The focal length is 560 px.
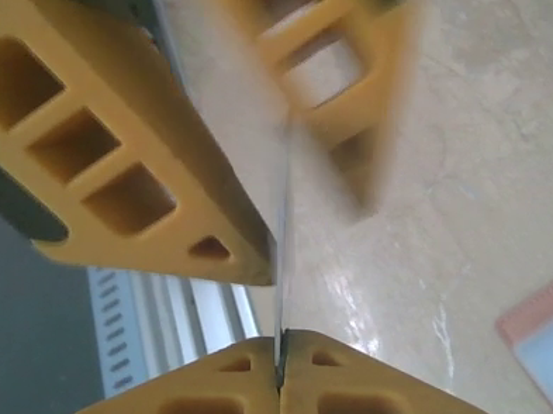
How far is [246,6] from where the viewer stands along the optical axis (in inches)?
2.87

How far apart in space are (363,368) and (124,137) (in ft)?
0.15

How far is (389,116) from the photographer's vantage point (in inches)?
3.31

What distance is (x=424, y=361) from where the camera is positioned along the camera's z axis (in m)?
0.28

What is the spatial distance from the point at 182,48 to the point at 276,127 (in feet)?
0.43

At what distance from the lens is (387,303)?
297mm

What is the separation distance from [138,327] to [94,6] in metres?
0.32

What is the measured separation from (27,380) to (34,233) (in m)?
0.41

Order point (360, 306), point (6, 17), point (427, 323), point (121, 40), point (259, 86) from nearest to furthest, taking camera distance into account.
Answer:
point (6, 17)
point (121, 40)
point (427, 323)
point (360, 306)
point (259, 86)

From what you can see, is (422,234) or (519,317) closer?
(519,317)

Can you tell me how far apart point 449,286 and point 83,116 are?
240 millimetres

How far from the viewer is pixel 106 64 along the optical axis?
0.08 m

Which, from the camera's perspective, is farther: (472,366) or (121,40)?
(472,366)

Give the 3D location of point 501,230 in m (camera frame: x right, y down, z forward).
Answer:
(0.112, 0.011, 0.275)

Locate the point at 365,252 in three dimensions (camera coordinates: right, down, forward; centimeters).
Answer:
(4.9, 2.5, 31.2)

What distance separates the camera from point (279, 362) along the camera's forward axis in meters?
0.08

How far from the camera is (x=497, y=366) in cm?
26.1

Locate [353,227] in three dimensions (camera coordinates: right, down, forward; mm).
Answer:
(44, 11, 319)

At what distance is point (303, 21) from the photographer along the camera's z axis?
0.07 m

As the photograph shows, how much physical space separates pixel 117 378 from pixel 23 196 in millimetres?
335

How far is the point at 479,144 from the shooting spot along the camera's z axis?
292mm

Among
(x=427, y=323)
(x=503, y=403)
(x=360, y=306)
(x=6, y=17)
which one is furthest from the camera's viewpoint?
(x=360, y=306)
